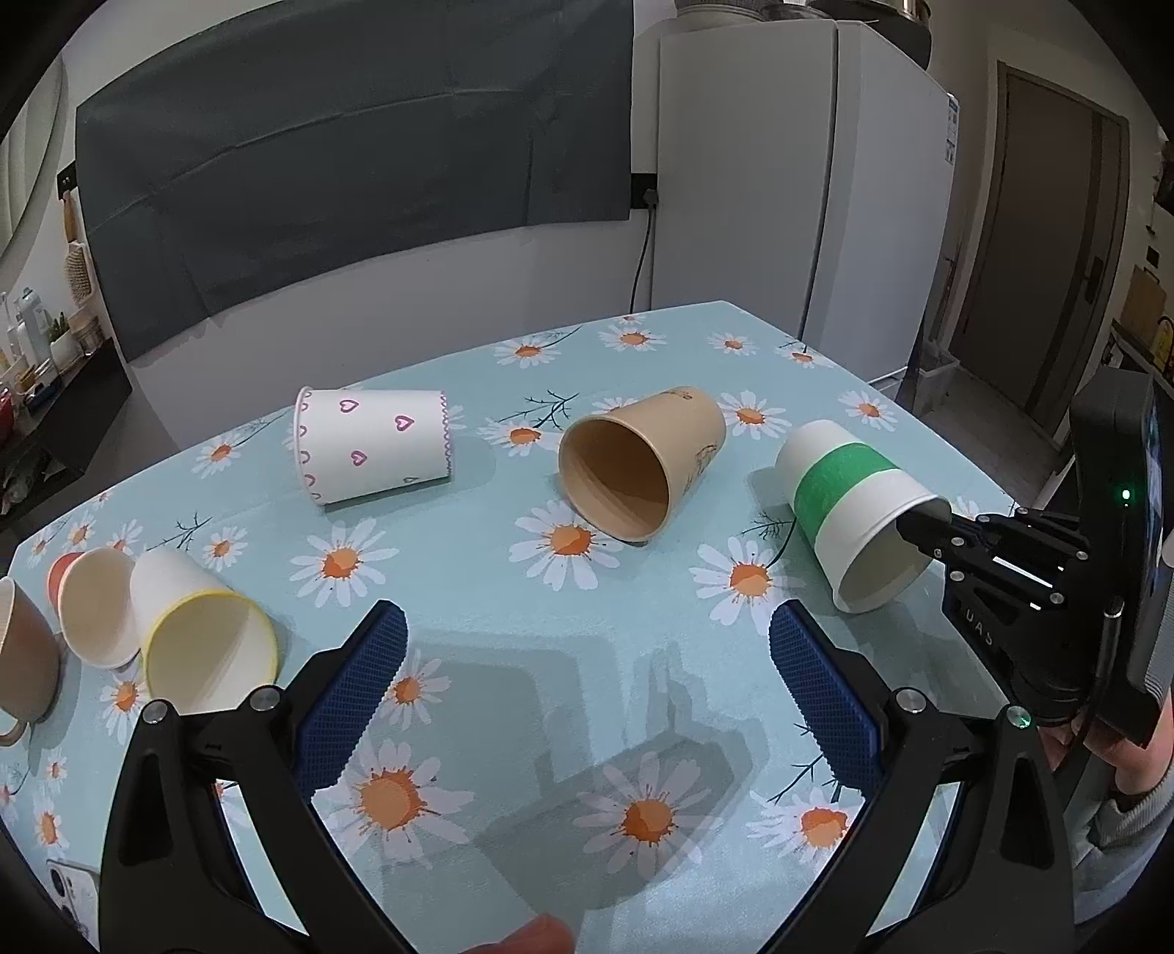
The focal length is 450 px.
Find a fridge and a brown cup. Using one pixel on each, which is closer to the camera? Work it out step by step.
Fridge: at (805, 150), depth ≈ 52.8 cm
Brown cup: at (629, 461), depth ≈ 27.3 cm
Compare the depths: 27.3 < 52.8
Answer: brown cup
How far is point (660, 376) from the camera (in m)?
0.383
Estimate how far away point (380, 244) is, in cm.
71.6
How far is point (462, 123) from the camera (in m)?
0.630
